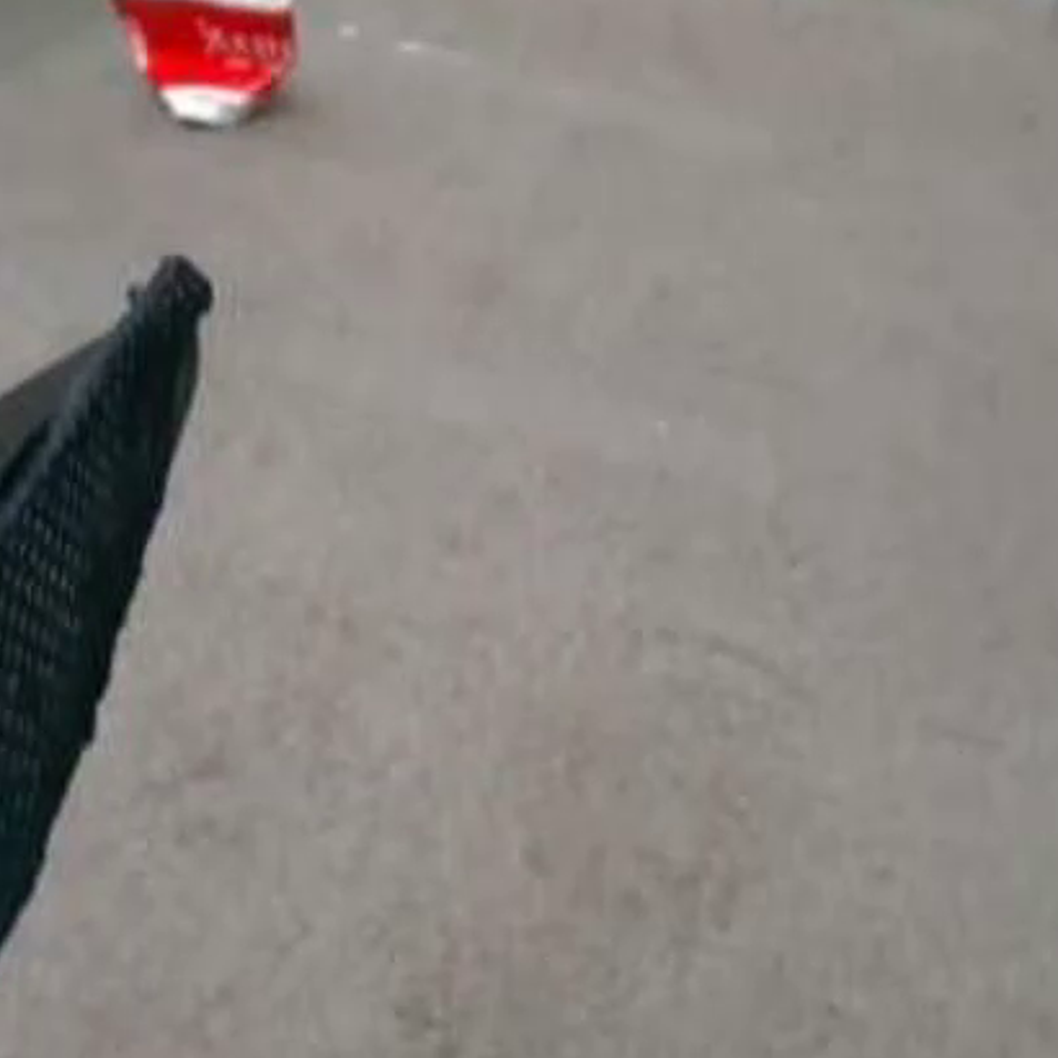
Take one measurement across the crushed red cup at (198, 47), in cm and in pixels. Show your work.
Real size ~ 13.5 cm
Edge pixels: (129, 40), (296, 57)
Apparent size = sqrt((296 - 129)**2 + (57 - 40)**2) = 168 px
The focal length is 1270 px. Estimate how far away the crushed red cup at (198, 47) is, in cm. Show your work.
Distance = focal length * real size / apparent size = 1270 * 13.5 / 168 = 102.1 cm
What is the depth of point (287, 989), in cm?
45.4
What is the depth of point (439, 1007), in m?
0.453
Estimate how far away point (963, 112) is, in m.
1.111
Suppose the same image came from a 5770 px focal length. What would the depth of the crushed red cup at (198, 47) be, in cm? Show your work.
Distance = focal length * real size / apparent size = 5770 * 13.5 / 168 = 463.7 cm
